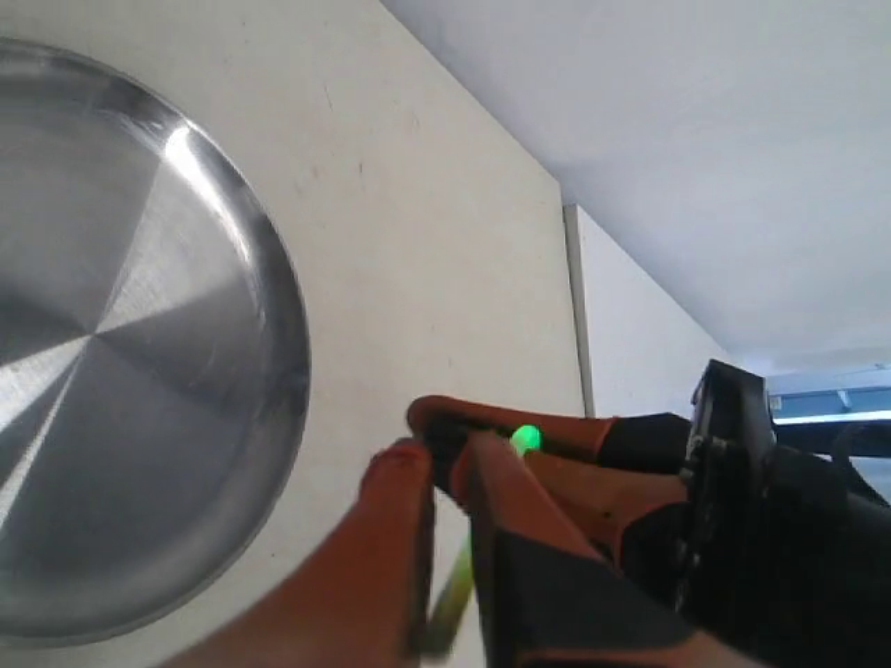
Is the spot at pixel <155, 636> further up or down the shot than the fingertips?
The spot at pixel <155, 636> is further down in the shot.
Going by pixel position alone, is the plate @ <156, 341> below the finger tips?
No.
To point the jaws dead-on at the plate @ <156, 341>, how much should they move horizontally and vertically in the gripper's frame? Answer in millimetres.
The gripper should go 137 millimetres left and 60 millimetres down.
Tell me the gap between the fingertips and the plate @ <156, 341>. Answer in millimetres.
Estimated at 248 millimetres.
